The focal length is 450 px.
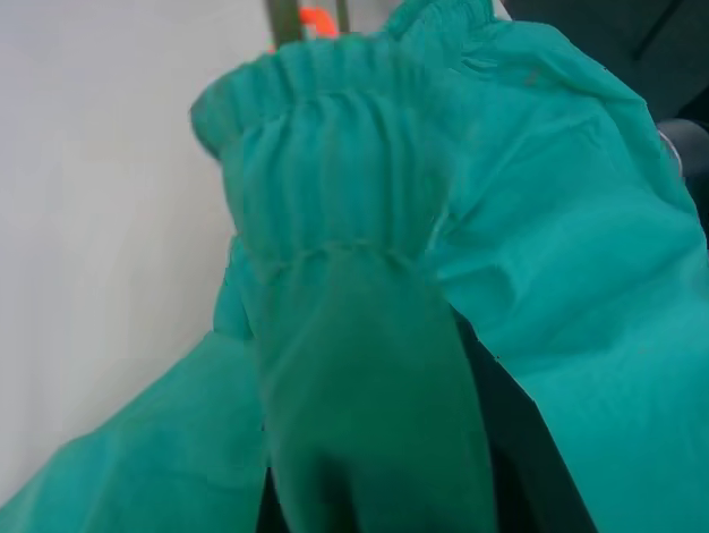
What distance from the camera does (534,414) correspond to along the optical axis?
69mm

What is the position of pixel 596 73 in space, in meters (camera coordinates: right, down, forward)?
(0.085, -0.068, 0.155)

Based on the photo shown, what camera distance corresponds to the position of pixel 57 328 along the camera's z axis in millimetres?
201

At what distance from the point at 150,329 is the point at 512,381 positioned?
0.554 feet

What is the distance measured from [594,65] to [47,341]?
25.2 centimetres

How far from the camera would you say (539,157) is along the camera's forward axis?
14.0 centimetres

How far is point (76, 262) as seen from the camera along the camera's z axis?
21.6 cm

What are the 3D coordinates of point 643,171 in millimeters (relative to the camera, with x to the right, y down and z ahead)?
(100, -33, 152)

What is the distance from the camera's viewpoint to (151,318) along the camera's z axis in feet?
0.647

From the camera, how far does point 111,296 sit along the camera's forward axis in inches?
8.08

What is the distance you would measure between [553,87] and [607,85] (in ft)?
0.064

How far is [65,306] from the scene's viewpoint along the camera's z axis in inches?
8.11

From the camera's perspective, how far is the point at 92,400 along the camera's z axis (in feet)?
0.603

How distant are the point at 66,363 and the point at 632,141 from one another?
24.5 cm

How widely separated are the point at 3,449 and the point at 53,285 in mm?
74

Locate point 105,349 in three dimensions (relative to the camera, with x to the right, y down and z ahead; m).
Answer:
(-0.110, 0.037, 0.194)

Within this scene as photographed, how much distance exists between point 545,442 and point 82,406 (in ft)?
0.616

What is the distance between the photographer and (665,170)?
15.0 centimetres
